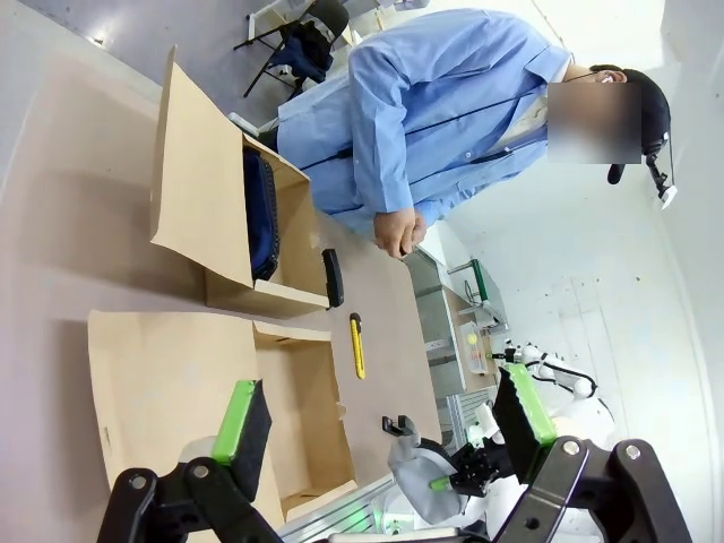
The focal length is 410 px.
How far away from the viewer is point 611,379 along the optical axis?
2710mm

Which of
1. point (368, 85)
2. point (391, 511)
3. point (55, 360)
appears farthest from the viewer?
point (391, 511)

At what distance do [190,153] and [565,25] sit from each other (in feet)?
9.039

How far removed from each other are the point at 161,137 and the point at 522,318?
3.299 metres

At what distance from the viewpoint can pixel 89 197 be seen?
1.270 ft

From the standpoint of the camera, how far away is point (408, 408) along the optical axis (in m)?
1.027

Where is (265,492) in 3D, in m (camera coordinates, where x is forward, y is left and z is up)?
(0.393, 0.104, -0.232)

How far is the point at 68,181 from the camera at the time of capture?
0.363 metres

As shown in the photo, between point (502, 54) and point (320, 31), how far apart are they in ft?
6.304

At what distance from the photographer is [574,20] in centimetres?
206.0

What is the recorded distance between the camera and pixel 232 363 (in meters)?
0.419

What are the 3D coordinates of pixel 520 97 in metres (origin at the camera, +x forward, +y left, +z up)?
(0.747, -0.328, 0.370)

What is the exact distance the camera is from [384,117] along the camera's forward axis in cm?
68.8

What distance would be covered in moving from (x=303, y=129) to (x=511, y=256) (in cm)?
299.3

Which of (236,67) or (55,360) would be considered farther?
(236,67)

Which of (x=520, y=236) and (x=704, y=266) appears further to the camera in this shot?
(x=520, y=236)

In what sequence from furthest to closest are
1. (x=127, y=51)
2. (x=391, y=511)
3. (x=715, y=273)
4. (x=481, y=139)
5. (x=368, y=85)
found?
(x=715, y=273), (x=127, y=51), (x=391, y=511), (x=481, y=139), (x=368, y=85)

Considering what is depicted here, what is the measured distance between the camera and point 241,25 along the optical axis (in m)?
2.367

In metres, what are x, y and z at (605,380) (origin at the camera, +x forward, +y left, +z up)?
(2.734, -1.896, -0.802)

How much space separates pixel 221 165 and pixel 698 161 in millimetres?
3191

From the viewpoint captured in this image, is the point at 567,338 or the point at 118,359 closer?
the point at 118,359

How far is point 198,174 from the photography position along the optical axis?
0.414m
